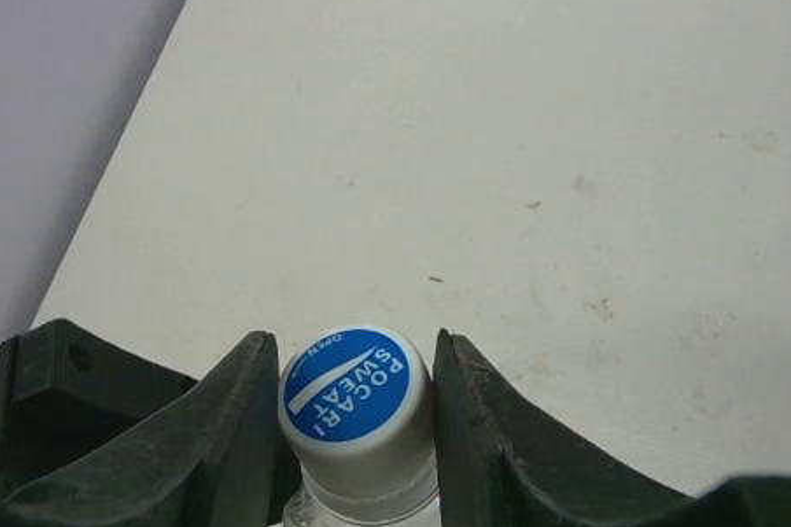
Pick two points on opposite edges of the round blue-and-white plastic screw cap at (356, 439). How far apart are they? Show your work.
Actual size: about 3.8 cm
Edges: (351, 327), (361, 523)
Size in the image = sqrt((361 - 351)^2 + (523 - 327)^2) = 196 px
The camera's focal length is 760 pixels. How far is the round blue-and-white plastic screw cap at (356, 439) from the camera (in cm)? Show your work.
Distance = focal length * actual size / size in the image = 760 * 3.8 / 196 = 14.7 cm
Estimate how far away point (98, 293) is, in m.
0.72
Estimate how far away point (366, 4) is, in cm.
72.9
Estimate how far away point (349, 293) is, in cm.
60.8
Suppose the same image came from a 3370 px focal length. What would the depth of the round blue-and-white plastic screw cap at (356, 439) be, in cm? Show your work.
Distance = focal length * actual size / size in the image = 3370 * 3.8 / 196 = 65.3 cm
